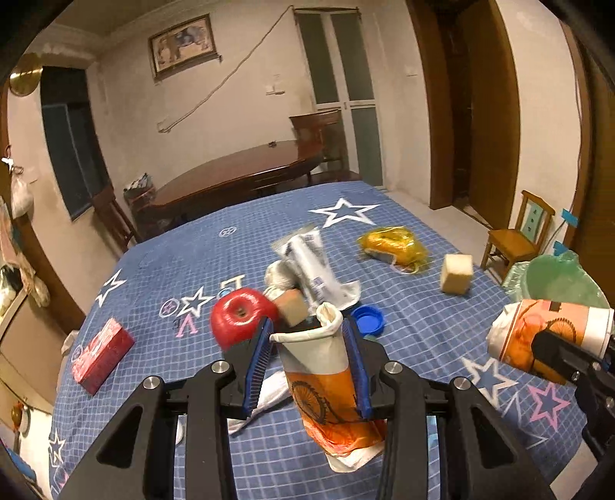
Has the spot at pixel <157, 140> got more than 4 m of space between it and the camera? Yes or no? No
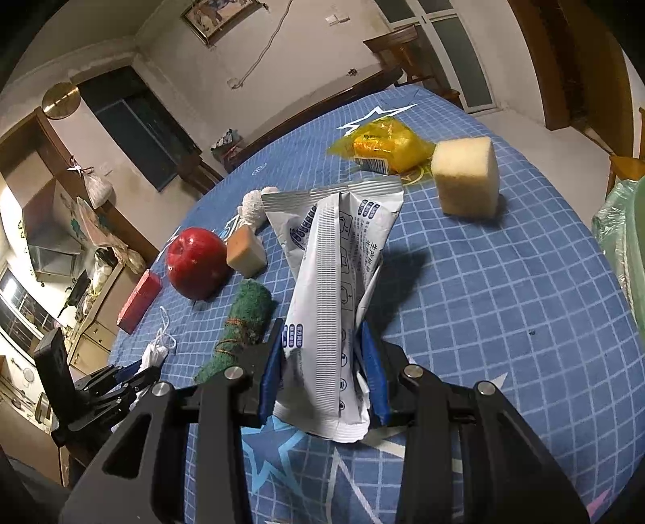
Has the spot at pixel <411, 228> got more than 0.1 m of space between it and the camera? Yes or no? Yes
